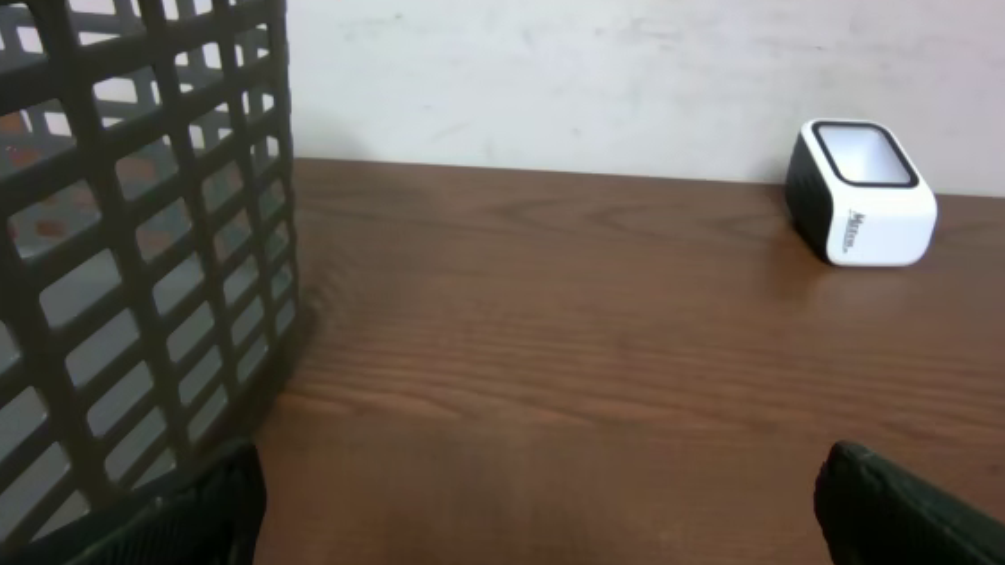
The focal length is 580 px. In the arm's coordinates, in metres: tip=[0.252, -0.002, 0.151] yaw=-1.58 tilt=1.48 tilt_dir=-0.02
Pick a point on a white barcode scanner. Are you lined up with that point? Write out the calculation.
White barcode scanner: pixel (861, 193)
Where the gripper would land, going straight down: below the image
Offset right in the image: about 0.251 m
Offset up in the image: about 0.338 m
Image right, in the arm's axes = (cos(yaw), sin(yaw)) = (cos(-1.58), sin(-1.58)) = (-0.009, -1.000)
Image up, in the arm's axes = (-sin(yaw), cos(yaw)) = (1.000, -0.009)
Move = offset right * image right + offset up * image up = 0.251 * (-0.009, -1.000) + 0.338 * (1.000, -0.009) = (0.336, -0.254) m
New position = tip + move = (0.252, -0.002) + (0.336, -0.254) = (0.588, -0.256) m
Distance to move = sqrt(0.336^2 + (-0.254)^2) = 0.421 m
Lined up (within 0.02 m)? 0.421 >= 0.02, so no
